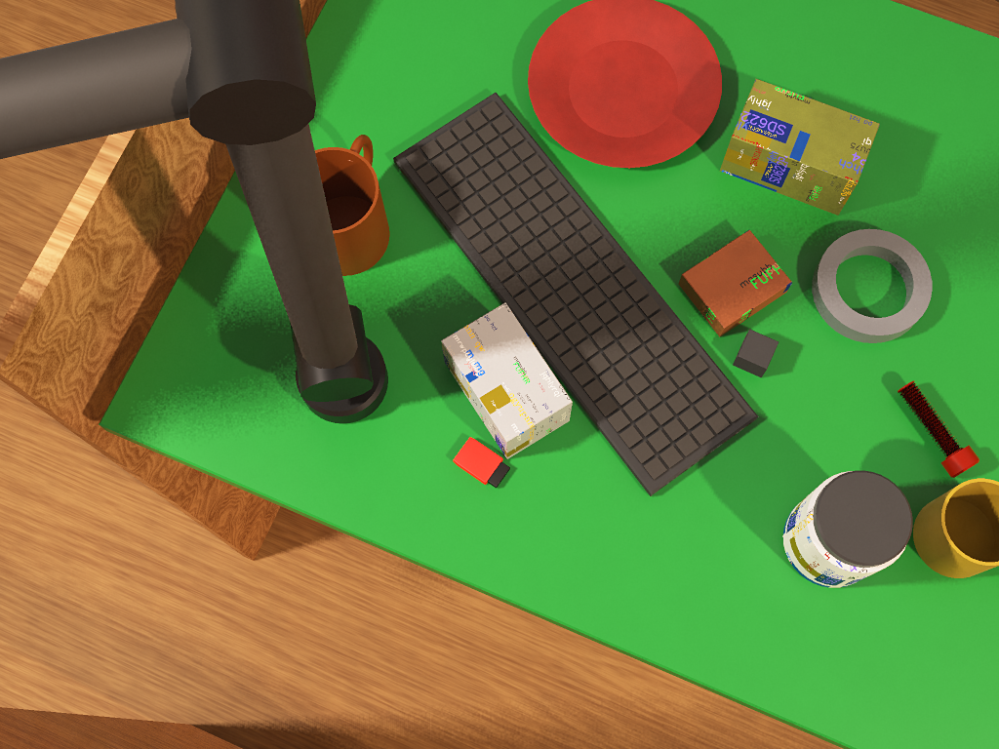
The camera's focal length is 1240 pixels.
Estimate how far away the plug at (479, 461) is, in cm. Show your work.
Physical size: about 4.8 cm
Edge pixels: (461, 449), (502, 477)
Size in the image = sqrt((502 - 461)^2 + (477 - 449)^2) = 50 px
Depth = focal length * physical size / size in the image = 1240 * 4.8 / 50 = 119.0 cm
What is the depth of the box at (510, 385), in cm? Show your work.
Physical size: about 12.8 cm
Edge pixels: (470, 323), (543, 436)
Size in the image = sqrt((543 - 470)^2 + (436 - 323)^2) = 135 px
Depth = focal length * physical size / size in the image = 1240 * 12.8 / 135 = 117.6 cm
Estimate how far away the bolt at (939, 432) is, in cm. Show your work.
Physical size: about 9.6 cm
Edge pixels: (905, 385), (966, 469)
Size in the image = sqrt((966 - 905)^2 + (469 - 385)^2) = 104 px
Depth = focal length * physical size / size in the image = 1240 * 9.6 / 104 = 114.5 cm
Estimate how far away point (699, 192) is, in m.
1.278
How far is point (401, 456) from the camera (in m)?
1.200
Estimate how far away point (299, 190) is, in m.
0.769
